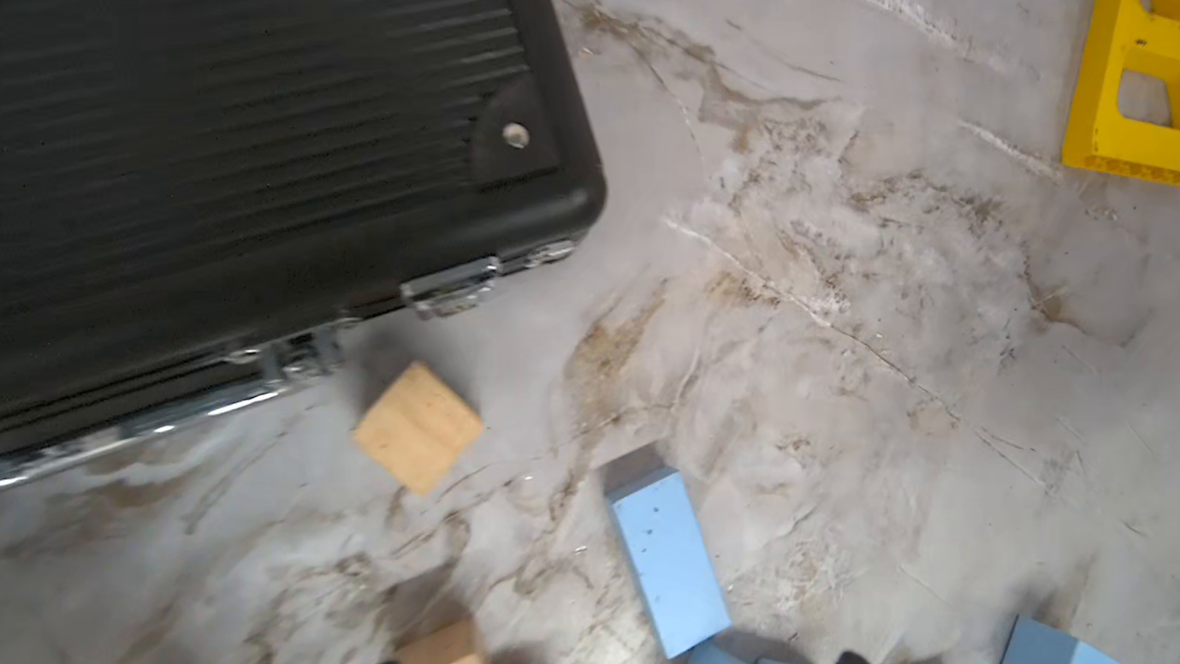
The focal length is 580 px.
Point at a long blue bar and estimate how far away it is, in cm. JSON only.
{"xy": [669, 563], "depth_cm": 21.7}
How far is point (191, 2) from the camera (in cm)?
13.9
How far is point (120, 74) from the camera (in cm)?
13.5
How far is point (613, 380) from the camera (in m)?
0.229
